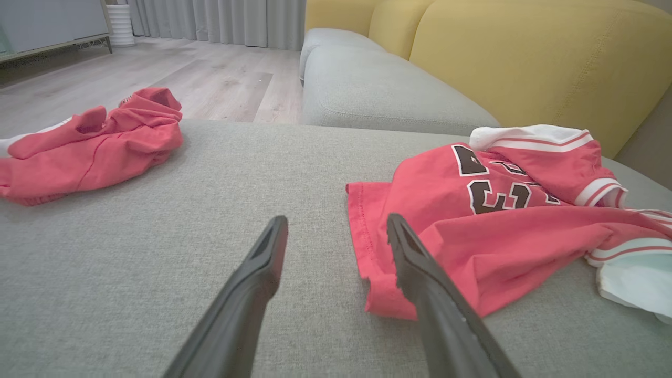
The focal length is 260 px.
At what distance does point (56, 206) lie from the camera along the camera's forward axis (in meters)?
0.227

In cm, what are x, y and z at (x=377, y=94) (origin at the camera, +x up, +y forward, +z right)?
(29.5, 71.2, 11.5)

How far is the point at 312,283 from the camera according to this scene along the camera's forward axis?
19.5 cm

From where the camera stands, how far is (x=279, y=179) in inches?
11.31

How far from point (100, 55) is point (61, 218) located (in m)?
2.913

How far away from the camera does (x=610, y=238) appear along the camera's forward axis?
0.730 ft

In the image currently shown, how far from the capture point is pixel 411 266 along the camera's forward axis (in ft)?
0.258

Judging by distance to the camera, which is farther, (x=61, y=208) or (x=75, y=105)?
(x=75, y=105)

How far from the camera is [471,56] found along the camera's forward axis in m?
0.956

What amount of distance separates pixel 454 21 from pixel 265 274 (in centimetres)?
139.7

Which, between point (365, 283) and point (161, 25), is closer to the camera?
point (365, 283)

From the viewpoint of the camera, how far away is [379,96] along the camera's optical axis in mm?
705

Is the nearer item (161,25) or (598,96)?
(598,96)

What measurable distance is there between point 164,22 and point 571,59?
4.071 meters

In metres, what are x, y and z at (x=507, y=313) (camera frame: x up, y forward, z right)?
(-0.088, 0.195, 0.133)

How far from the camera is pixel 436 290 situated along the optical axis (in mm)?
70

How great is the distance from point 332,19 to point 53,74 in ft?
7.446
